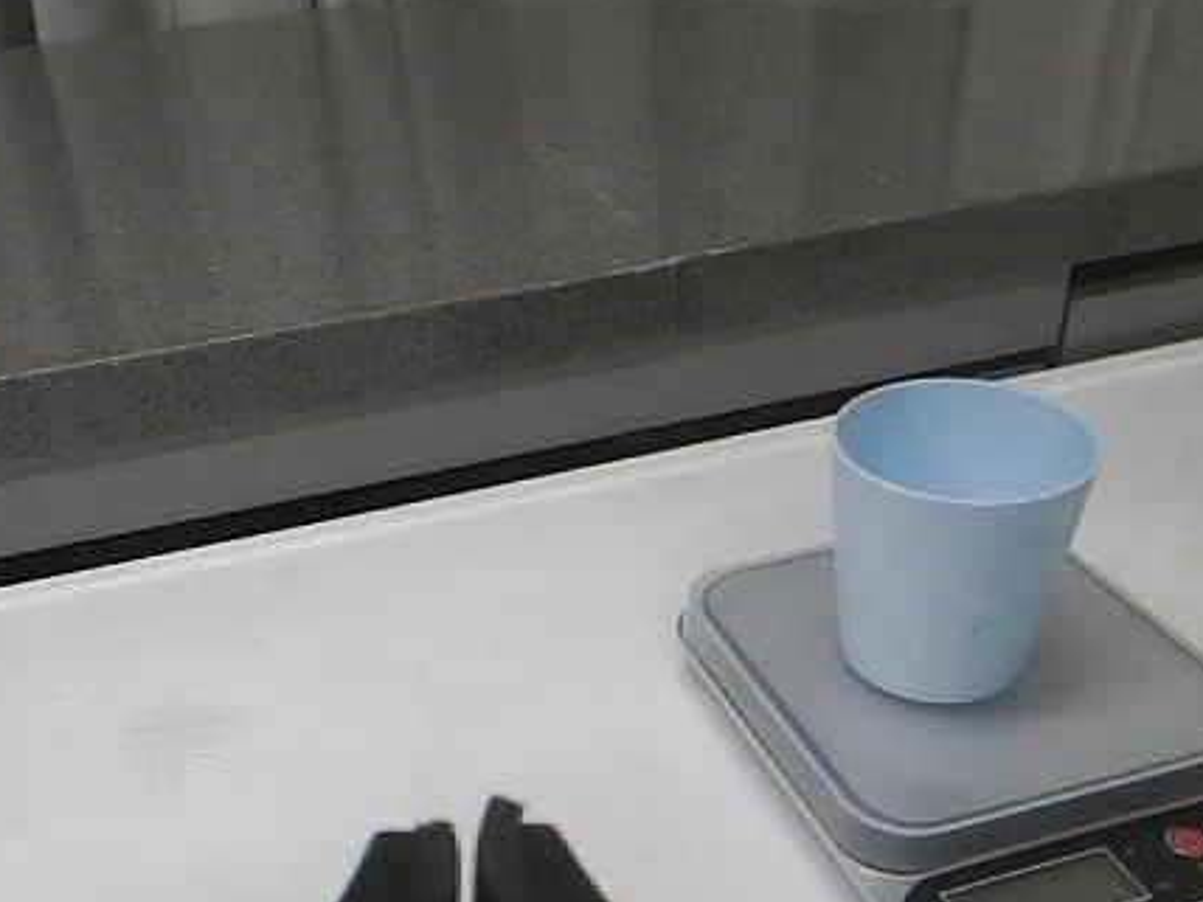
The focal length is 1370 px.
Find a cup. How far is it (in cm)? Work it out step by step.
Position in the image: (965, 476)
Edge pixels: (965, 380), (965, 701)
Apparent size = 701 - 380 = 321 px
Actual size ~ 10.0 cm
Distance from the camera = focal length * actual size / apparent size = 1370 * 10.0 / 321 = 42.7 cm
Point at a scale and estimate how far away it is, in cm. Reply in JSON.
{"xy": [1077, 841], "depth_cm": 40.8}
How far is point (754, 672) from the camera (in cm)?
45.9
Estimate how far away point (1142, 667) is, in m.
0.448
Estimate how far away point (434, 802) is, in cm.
47.1
